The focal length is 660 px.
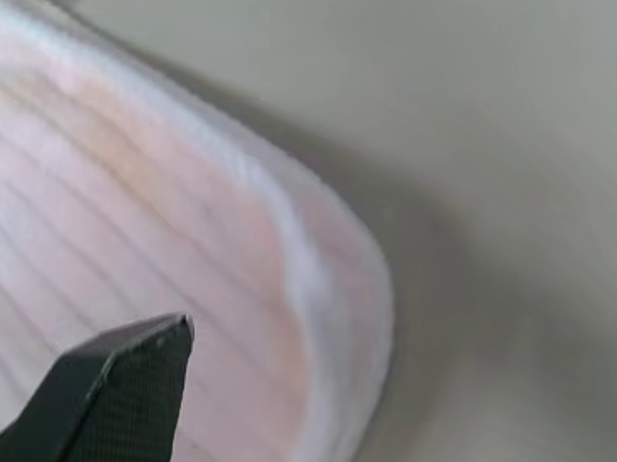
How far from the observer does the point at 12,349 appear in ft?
0.694

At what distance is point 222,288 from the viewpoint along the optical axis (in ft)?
0.608

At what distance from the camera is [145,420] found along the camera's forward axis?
81 millimetres

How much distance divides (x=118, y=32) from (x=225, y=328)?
14.0 centimetres

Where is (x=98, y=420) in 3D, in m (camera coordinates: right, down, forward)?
(-0.021, 0.019, 0.067)

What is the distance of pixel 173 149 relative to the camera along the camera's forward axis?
211 mm

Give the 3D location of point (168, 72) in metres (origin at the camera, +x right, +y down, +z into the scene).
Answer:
(-0.048, -0.055, 0.239)

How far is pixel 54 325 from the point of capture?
8.18 inches

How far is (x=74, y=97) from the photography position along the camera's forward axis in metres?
0.244

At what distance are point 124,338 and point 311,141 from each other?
123 millimetres

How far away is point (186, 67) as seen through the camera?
23.6 centimetres

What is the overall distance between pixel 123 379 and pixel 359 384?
9.1cm

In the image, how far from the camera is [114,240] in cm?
21.1

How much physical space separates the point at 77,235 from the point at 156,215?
0.102 ft

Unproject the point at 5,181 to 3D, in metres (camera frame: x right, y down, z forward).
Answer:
(-0.107, -0.017, 0.244)

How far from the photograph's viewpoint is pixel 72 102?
24.3cm
